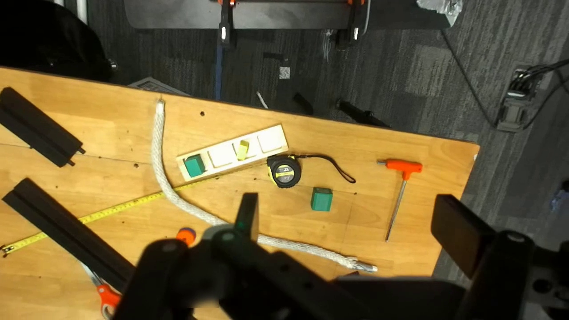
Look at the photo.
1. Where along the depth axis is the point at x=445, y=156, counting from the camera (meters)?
Roughly 0.662 m
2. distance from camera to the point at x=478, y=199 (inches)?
Roughly 68.1 in
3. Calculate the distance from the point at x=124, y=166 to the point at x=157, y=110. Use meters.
Roughly 0.143 m
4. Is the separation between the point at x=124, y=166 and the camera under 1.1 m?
Yes
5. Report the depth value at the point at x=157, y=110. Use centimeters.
Roughly 60.4 cm
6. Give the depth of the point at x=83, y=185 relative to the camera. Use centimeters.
Roughly 66.1 cm
